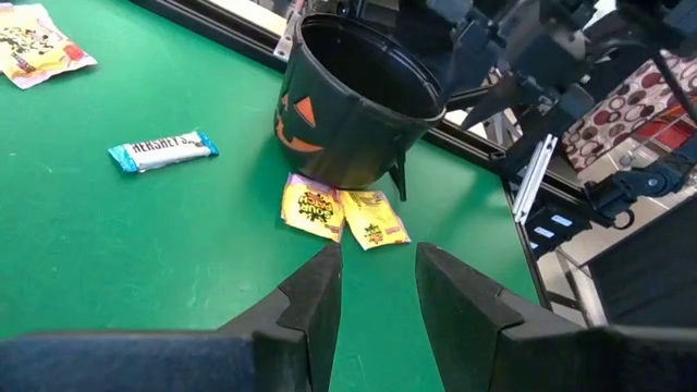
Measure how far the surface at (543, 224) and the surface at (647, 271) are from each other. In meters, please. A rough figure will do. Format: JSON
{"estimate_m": 1.68}
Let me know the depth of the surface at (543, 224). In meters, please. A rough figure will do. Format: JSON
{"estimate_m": 0.70}
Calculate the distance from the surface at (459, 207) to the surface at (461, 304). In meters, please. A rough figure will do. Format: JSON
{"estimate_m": 0.46}
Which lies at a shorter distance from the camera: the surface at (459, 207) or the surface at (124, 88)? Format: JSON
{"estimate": "surface at (124, 88)"}
